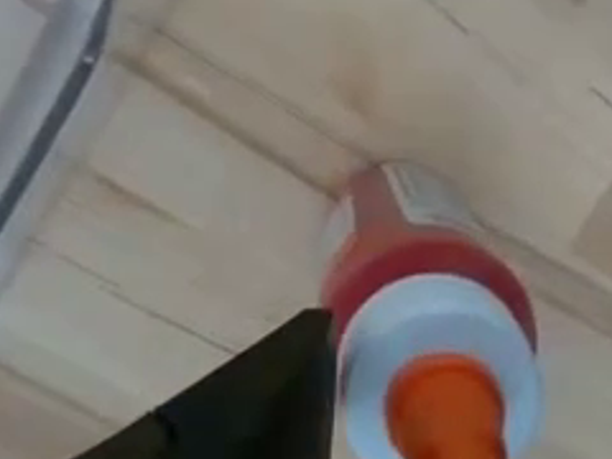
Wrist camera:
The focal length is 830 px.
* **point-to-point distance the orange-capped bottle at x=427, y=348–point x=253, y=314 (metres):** 0.11
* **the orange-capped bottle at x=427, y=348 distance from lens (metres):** 0.11
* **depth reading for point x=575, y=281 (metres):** 0.20
